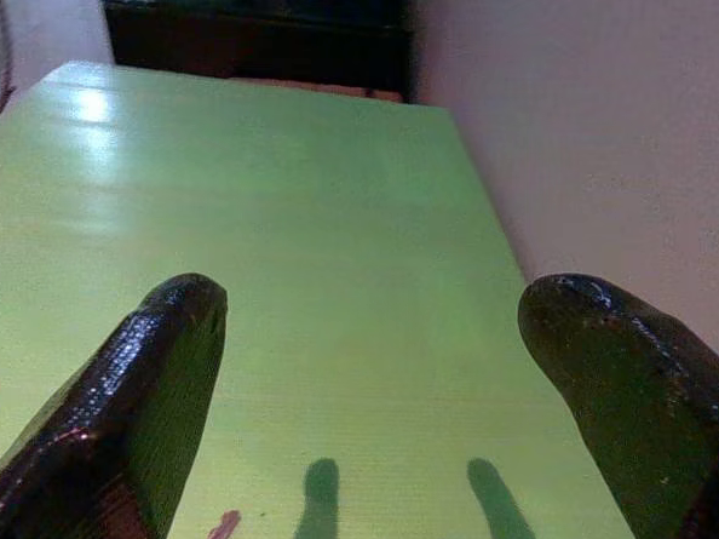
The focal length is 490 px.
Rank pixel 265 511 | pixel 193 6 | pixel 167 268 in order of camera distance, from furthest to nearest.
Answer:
pixel 193 6
pixel 167 268
pixel 265 511

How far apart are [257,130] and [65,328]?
272 millimetres

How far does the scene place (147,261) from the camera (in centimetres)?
29.9

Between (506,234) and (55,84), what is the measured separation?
0.46 m

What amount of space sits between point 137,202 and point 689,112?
0.33 metres

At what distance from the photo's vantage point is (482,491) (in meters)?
0.21

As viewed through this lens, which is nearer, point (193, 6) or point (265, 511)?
point (265, 511)

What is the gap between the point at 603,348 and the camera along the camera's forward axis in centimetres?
8.0

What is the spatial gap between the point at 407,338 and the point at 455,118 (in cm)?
37.3

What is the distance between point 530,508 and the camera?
0.21 metres

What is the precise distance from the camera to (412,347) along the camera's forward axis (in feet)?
0.90

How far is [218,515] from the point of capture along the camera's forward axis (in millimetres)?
191

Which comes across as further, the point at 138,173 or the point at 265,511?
the point at 138,173

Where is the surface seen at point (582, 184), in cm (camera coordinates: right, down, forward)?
(13.9, -5.3, 30.6)

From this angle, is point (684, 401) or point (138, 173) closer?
point (684, 401)

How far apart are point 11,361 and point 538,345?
9.63 inches

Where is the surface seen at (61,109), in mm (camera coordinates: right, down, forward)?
(-275, -147, 440)

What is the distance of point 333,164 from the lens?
1.407 feet

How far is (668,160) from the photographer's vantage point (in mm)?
238

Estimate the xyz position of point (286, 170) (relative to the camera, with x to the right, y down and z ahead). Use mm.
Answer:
(-62, -84, 410)

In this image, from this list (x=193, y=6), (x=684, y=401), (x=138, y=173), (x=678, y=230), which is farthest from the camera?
(x=193, y=6)

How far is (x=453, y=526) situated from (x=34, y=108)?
1.573 feet

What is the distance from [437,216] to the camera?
0.38 m
